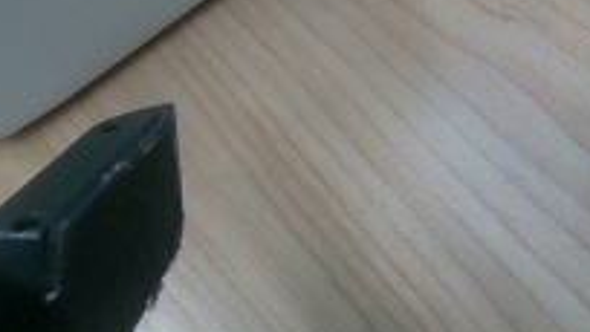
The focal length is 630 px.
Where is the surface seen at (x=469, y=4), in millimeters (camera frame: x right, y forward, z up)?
(51, 175, 47)

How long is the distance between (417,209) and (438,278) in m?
0.017

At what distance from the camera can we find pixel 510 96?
0.157m

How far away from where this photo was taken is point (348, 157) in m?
0.159

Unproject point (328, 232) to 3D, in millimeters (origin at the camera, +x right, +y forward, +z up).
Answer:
(8, 151, -16)

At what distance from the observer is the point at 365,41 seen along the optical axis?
0.177 meters

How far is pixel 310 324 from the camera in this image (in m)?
0.141

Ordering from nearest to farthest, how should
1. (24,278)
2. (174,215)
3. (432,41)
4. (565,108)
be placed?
(24,278) < (174,215) < (565,108) < (432,41)

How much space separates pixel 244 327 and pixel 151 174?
0.065 metres

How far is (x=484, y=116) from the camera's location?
0.156 m

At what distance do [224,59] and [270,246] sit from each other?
0.062 m

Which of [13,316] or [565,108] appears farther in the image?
[565,108]

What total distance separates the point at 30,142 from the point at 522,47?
14.1 cm

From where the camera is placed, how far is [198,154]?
171 mm

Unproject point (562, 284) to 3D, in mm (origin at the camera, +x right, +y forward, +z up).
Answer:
(57, 131, -25)

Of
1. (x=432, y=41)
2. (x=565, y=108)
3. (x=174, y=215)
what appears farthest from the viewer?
(x=432, y=41)

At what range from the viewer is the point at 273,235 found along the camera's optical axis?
15.4 centimetres

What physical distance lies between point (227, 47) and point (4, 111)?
62 mm

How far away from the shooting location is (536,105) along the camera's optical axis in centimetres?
15.3

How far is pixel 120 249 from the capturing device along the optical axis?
0.268ft

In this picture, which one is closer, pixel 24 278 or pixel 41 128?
pixel 24 278

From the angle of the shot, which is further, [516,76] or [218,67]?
[218,67]

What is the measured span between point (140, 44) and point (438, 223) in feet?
0.355
